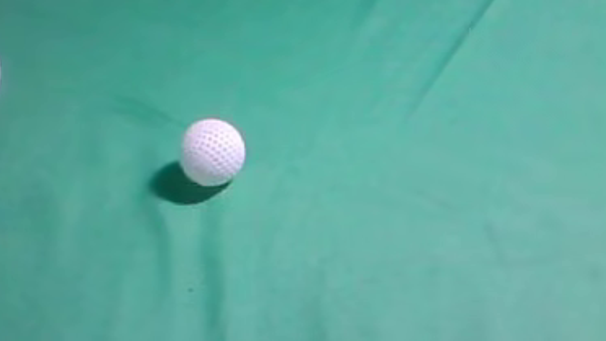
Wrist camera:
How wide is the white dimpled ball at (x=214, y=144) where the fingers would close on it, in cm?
3.9 cm
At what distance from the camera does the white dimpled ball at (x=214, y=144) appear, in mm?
480 mm
